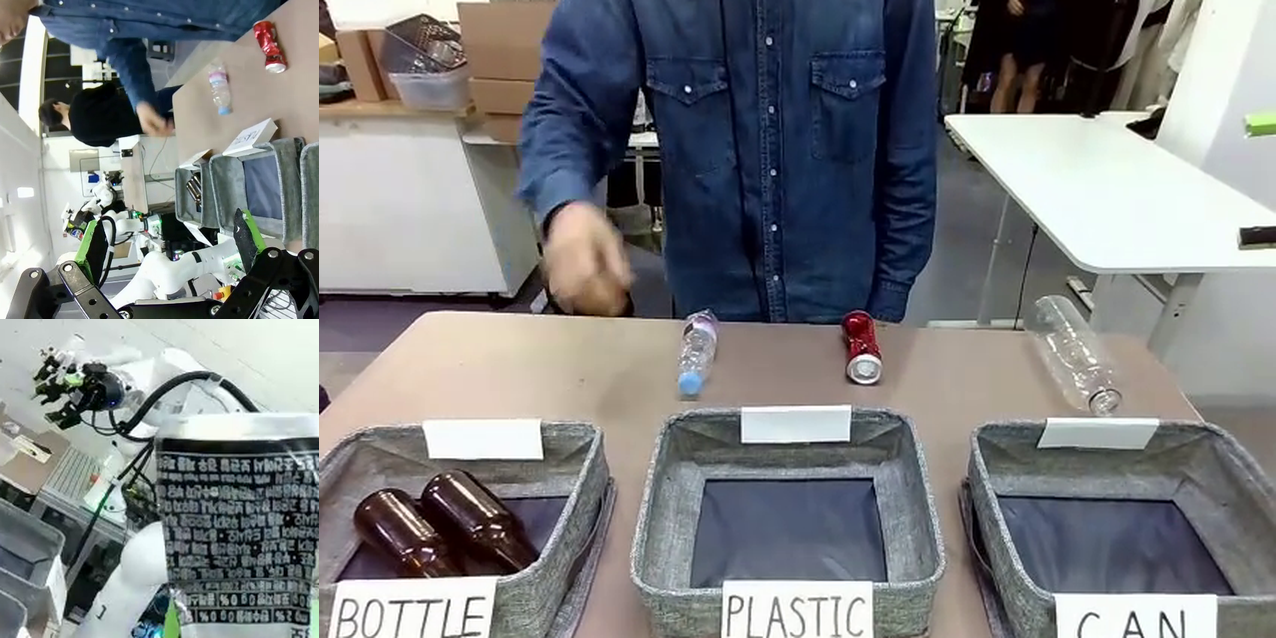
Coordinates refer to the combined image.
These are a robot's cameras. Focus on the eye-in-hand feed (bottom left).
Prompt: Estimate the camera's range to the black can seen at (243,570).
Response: About 0.11 m.

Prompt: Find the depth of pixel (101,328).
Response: About 3.53 m.

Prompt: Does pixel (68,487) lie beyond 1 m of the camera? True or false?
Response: True.

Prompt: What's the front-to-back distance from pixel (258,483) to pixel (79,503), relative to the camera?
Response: About 2.15 m.

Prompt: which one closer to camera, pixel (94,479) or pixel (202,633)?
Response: Pixel (202,633).

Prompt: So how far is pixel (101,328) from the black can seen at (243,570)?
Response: About 3.64 m.

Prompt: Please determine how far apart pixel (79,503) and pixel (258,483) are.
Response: About 2.19 m.

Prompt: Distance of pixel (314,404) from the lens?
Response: About 3.81 m.

